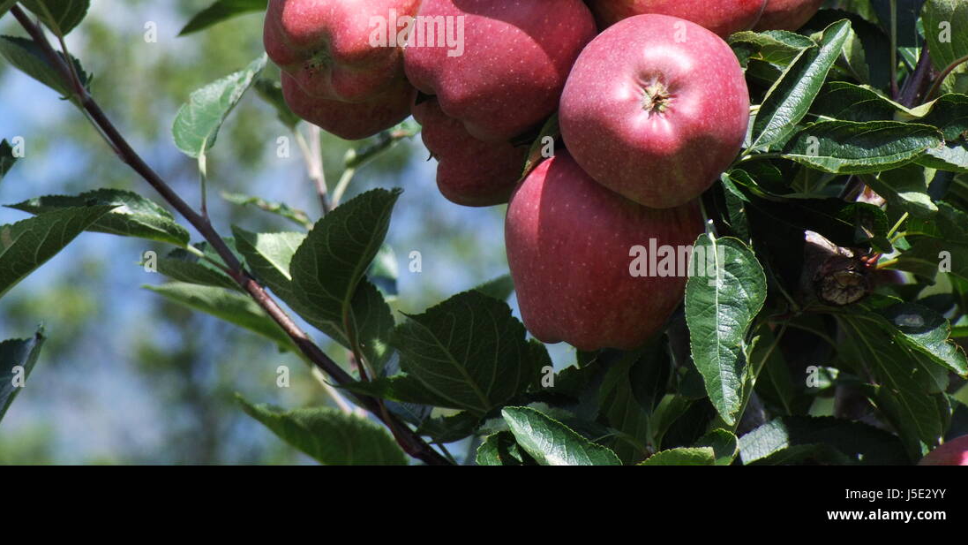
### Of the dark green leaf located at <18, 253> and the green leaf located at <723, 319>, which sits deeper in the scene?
I think the dark green leaf.

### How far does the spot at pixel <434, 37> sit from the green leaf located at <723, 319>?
The distance is about 0.16 meters.

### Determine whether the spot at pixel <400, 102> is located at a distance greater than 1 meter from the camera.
No

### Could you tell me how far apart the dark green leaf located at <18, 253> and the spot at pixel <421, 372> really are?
That's roughly 0.18 meters.

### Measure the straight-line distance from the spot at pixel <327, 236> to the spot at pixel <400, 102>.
Straight line: 0.07 meters.

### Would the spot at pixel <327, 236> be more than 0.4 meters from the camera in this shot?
Yes

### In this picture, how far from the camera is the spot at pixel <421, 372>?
0.72 meters from the camera.

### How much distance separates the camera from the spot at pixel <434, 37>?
Depth: 0.66 meters.

